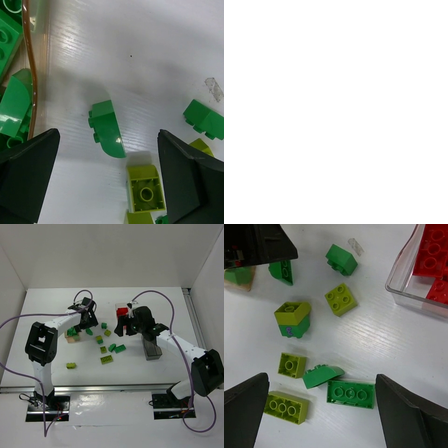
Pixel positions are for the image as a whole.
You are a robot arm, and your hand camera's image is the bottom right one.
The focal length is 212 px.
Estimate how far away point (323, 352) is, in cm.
30.5
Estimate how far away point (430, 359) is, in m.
0.253
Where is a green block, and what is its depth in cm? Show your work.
Location: (341, 259)
Endpoints: (327, 252), (354, 269)
Apparent size = sqrt((354 - 327)^2 + (269 - 252)^2) = 32 px
Physical size ≈ 4.2 cm
Distance from the camera = focal length * physical size / apparent size = 212 * 4.2 / 32 = 27.8 cm
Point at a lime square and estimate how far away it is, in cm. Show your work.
Location: (340, 298)
Endpoints: (334, 288), (347, 311)
Apparent size = sqrt((347 - 334)^2 + (311 - 288)^2) = 26 px
Physical size ≈ 3.6 cm
Distance from the camera = focal length * physical size / apparent size = 212 * 3.6 / 26 = 29.4 cm
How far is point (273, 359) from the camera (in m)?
0.337
